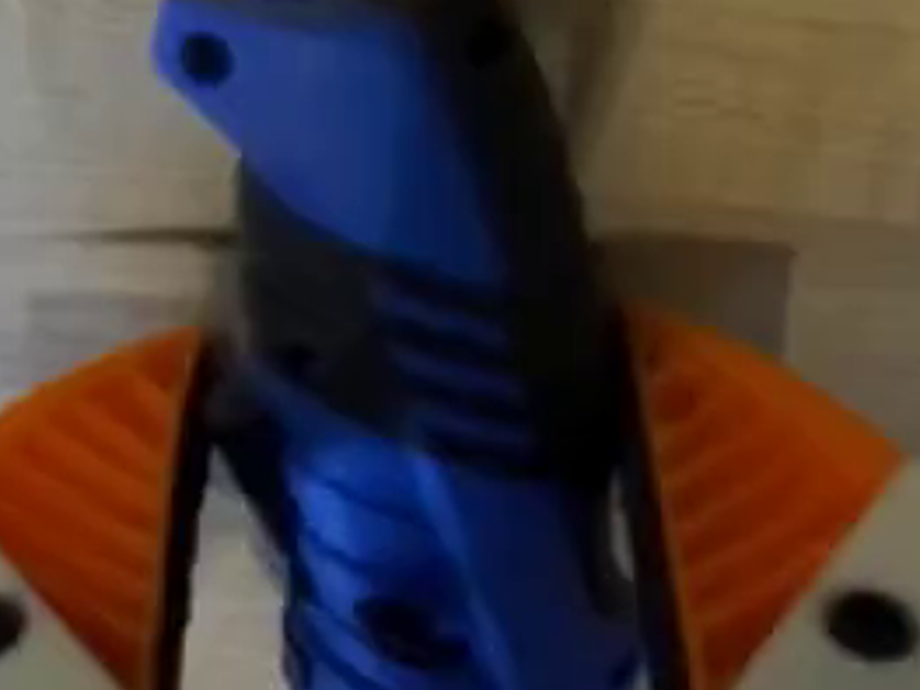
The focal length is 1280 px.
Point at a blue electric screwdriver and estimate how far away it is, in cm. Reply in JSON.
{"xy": [425, 376], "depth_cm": 17.2}
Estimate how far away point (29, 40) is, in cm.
18.4
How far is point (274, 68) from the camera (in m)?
0.166
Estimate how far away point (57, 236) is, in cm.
19.8
